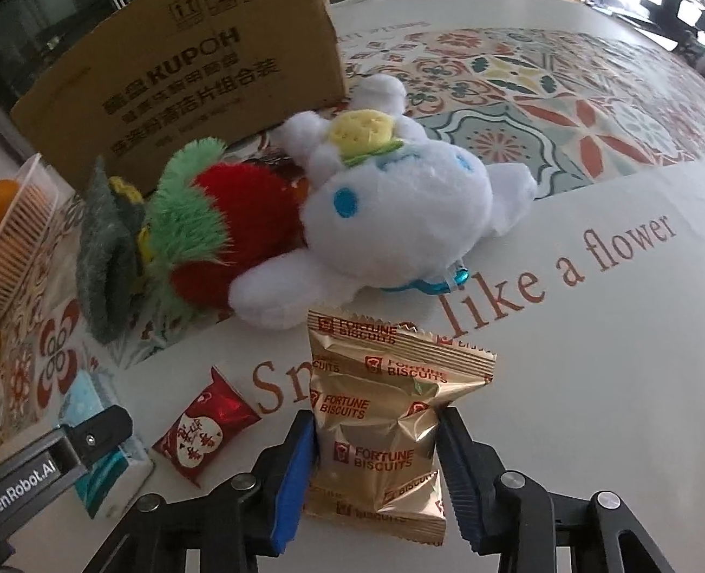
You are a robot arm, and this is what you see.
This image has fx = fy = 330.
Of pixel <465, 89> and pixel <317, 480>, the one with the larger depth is pixel <465, 89>.
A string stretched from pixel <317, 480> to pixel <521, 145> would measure 22.7 cm.
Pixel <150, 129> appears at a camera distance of 19.3 cm.
